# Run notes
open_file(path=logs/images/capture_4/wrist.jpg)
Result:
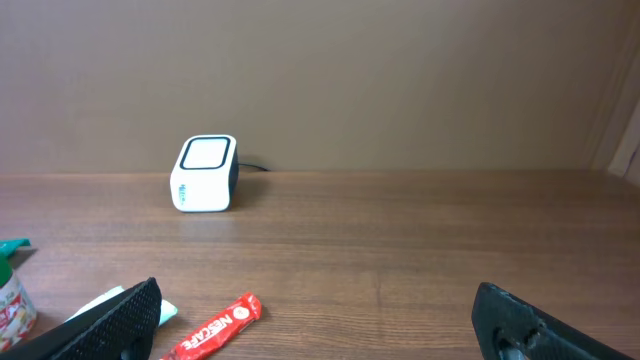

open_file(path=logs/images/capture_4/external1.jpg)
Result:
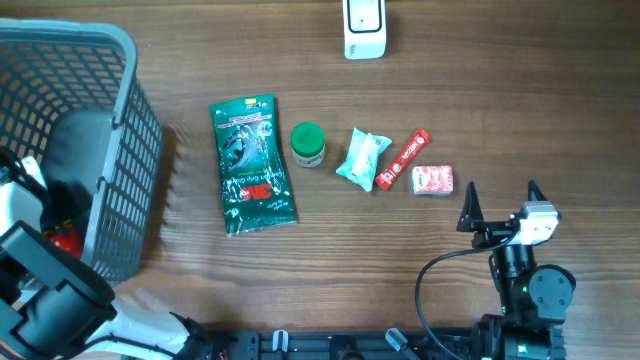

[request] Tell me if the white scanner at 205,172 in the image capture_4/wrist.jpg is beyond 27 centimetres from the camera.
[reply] Yep.
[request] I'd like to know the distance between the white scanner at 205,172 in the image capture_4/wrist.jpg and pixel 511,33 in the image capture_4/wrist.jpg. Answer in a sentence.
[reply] The 3D distance between the white scanner at 205,172 in the image capture_4/wrist.jpg and pixel 511,33 in the image capture_4/wrist.jpg comes to 54.3 centimetres.
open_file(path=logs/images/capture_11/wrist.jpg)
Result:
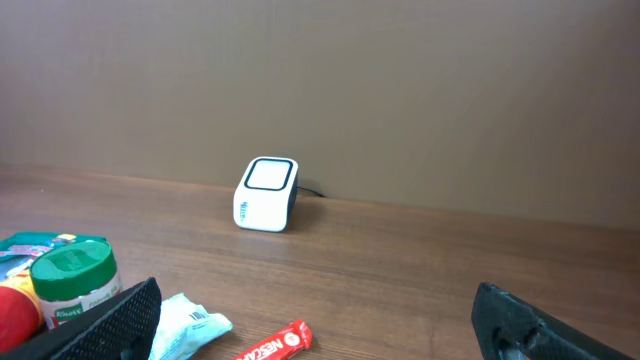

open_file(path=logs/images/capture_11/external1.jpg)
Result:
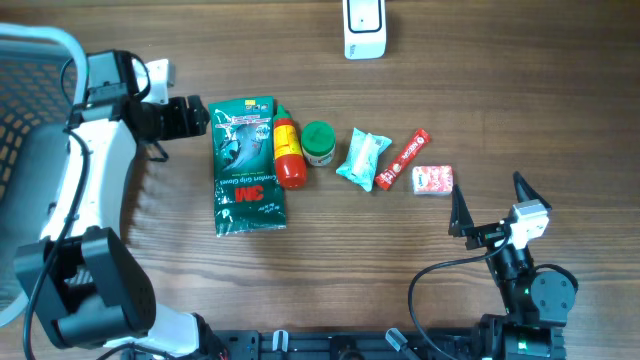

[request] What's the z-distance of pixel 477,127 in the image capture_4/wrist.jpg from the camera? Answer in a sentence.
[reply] Measured from the camera, pixel 477,127 in the image capture_4/wrist.jpg is 59.9 centimetres away.
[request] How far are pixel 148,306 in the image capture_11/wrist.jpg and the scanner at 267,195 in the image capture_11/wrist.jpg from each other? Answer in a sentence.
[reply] Measured in 3D, the distance from pixel 148,306 in the image capture_11/wrist.jpg to the scanner at 267,195 in the image capture_11/wrist.jpg is 42.2 centimetres.
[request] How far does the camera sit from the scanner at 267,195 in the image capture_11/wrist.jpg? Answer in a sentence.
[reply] The camera is separated from the scanner at 267,195 in the image capture_11/wrist.jpg by 50.9 centimetres.
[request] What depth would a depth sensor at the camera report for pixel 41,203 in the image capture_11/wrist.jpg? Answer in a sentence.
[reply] Pixel 41,203 in the image capture_11/wrist.jpg has a depth from the camera of 58.9 centimetres.
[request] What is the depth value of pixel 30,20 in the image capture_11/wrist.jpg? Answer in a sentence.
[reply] Measured from the camera, pixel 30,20 in the image capture_11/wrist.jpg is 64.4 centimetres away.
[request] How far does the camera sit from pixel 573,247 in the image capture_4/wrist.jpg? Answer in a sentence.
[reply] The distance between the lens and pixel 573,247 in the image capture_4/wrist.jpg is 41.0 centimetres.
